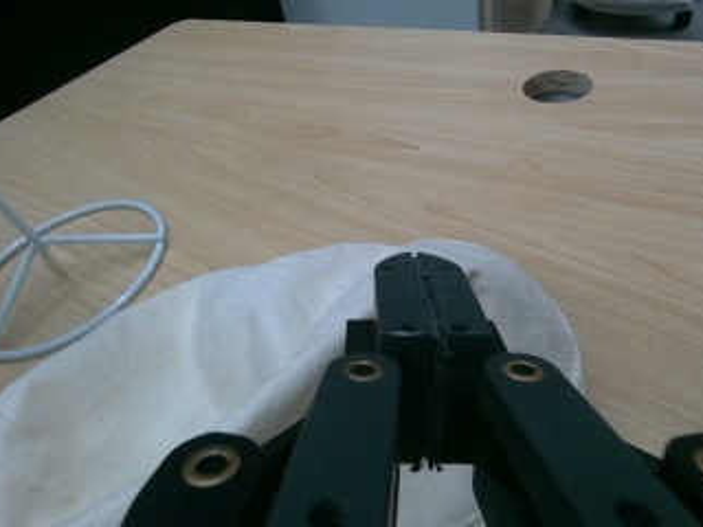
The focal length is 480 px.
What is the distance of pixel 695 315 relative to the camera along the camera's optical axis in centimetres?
19.7

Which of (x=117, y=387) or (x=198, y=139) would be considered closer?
(x=117, y=387)

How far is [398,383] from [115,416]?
18.3 cm

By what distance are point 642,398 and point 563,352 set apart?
0.171ft

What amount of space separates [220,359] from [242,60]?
0.400 m

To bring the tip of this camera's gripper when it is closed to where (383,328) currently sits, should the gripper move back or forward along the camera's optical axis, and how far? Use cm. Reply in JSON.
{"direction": "back", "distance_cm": 2.9}

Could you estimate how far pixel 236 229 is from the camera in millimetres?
311

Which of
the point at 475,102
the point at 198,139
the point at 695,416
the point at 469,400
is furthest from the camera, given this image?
the point at 198,139

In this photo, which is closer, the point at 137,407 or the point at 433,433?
the point at 433,433

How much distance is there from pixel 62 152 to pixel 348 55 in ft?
0.922

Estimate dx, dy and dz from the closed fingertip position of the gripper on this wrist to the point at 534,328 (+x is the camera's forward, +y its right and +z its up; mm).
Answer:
(49, 49, -14)

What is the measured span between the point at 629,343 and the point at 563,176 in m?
0.117

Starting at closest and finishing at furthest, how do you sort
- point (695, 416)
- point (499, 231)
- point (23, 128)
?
point (695, 416), point (499, 231), point (23, 128)

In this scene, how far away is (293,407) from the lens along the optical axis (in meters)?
0.138

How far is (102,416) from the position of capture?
206mm

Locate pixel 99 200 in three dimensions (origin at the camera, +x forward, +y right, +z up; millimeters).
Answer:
(375, -193, 48)

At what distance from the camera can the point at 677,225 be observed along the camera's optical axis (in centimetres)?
23.1

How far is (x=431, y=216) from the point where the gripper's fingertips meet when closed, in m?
0.172

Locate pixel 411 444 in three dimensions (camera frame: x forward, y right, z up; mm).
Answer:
(82, 11, -31)

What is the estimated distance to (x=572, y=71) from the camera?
0.353 meters

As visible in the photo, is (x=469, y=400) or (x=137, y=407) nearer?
(x=469, y=400)

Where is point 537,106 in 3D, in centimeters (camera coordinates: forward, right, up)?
(33.0, 13.1, 11.1)

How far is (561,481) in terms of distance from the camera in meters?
0.050

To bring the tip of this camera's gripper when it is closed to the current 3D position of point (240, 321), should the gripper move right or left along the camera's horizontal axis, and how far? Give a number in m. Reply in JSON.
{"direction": "left", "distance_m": 0.061}

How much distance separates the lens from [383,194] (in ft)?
0.990

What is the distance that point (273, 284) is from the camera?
8.17 inches

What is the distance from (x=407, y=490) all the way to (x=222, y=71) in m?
0.464
